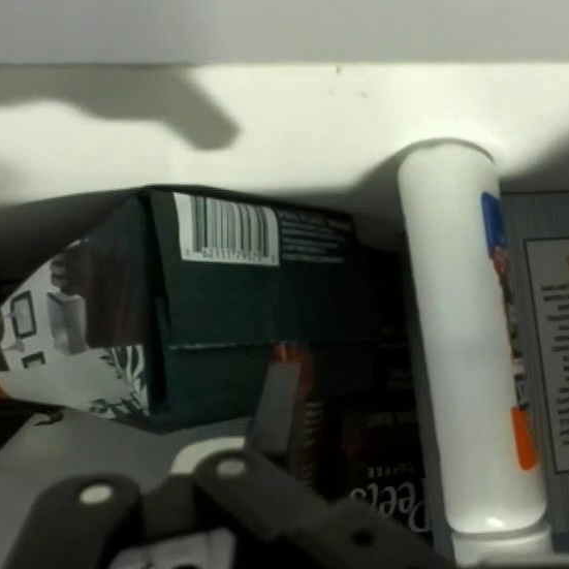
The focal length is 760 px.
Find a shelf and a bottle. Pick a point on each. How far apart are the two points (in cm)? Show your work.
Shelf: at (320, 118), depth ≈ 16.6 cm
Bottle: at (473, 351), depth ≈ 19.3 cm
Gap across the image ≈ 6.5 cm
Depth gap = 19.3 − 16.6 = 2.7 cm
Distance = √(gap across the image² + depth gap²) = √(6.5² + 2.7²) = 7.0 cm
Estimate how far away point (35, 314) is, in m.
0.211
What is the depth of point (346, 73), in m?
0.145
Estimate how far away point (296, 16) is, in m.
0.137
